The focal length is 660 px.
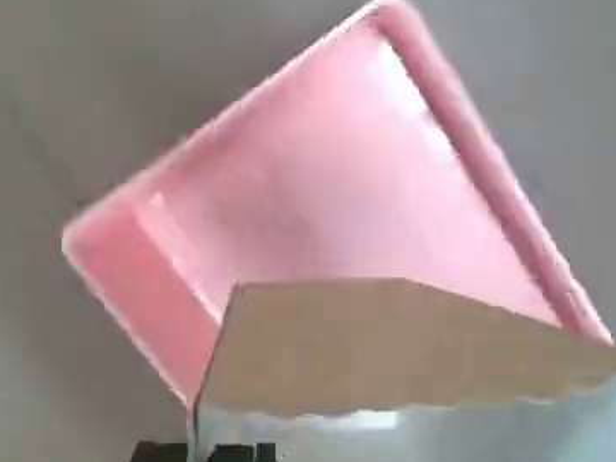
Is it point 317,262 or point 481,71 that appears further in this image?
point 317,262

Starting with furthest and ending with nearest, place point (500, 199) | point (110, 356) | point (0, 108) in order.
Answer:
point (110, 356) → point (0, 108) → point (500, 199)

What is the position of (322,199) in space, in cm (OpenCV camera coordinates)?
(0.9, -2.2, 47.4)

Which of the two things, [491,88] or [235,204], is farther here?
[235,204]

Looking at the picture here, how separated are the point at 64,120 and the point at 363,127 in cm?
21.4

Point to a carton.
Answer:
[413, 402]

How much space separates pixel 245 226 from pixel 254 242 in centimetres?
1.3

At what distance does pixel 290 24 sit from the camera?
0.447m

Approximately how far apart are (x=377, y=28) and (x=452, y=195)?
12.3cm

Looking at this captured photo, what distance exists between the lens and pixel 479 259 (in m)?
0.478

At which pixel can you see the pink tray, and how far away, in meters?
(130,257), 0.449 meters

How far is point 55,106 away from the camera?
1.539 feet

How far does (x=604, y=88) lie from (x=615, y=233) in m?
0.098

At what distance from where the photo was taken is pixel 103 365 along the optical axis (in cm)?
52.1

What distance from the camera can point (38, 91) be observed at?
1.531ft

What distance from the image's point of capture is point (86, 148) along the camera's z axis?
476mm

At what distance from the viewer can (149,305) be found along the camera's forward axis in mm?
435

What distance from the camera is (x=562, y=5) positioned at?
1.425ft

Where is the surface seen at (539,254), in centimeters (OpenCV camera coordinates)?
(14.2, 1.5, 42.2)
